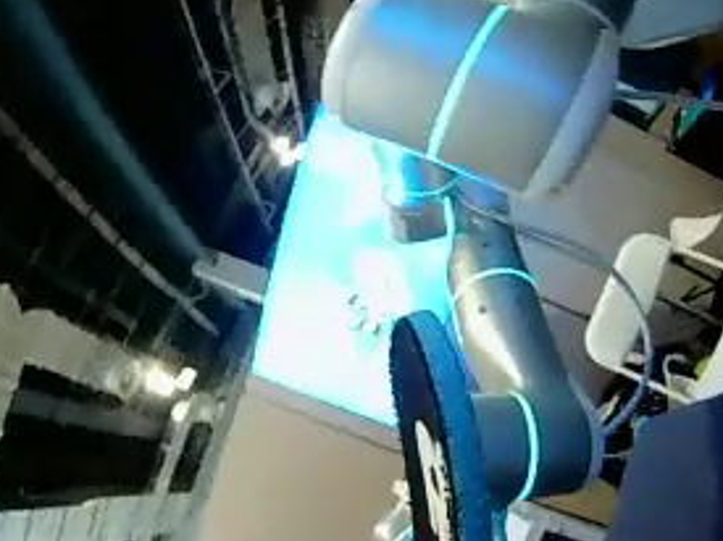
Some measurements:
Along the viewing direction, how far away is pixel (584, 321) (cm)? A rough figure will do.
approximately 215cm
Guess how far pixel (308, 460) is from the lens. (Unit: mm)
approximately 2205mm
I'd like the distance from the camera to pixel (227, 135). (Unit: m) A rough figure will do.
approximately 7.91m
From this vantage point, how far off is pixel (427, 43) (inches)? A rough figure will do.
approximately 13in
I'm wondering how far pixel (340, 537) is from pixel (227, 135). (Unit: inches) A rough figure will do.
approximately 269in
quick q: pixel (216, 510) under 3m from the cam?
yes
